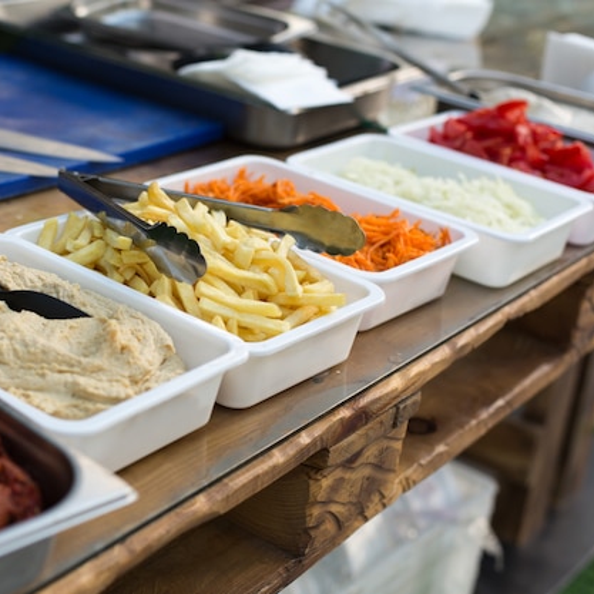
When the metal tongs at (261, 217) and the white plastic container at (120, 419) are compared by distance to the camera, the closer is the white plastic container.
In this image, the depth of the french fries in container at (231, 289) is roughly 44 inches.
